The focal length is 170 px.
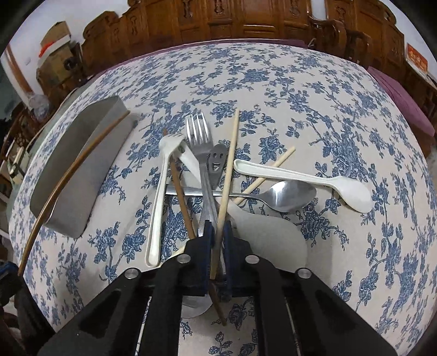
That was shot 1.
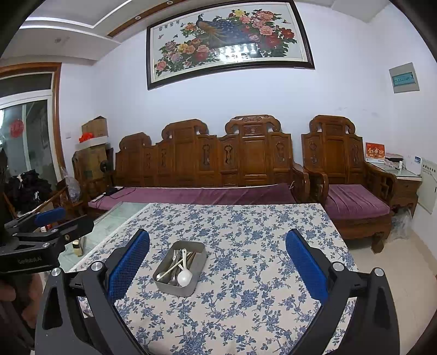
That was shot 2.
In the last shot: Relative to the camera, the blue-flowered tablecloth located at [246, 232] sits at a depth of 27.3 inches.
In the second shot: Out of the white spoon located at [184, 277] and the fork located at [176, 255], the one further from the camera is the fork.
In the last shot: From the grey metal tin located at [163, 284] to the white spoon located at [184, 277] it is 2.8 inches.
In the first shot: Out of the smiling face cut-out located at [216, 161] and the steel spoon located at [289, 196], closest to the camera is the steel spoon.
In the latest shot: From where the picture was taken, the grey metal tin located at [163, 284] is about 15.7 inches away.
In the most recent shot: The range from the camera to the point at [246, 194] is 52.6 inches.
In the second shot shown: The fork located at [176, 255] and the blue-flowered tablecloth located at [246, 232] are 12.1 inches apart.
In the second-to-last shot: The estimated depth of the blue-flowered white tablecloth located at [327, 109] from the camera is 7.7 inches.
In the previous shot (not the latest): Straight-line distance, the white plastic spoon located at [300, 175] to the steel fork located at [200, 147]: 4.3 inches.
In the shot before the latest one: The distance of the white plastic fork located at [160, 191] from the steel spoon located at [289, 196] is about 4.5 inches.
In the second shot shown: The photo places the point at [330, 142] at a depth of 50.9 inches.
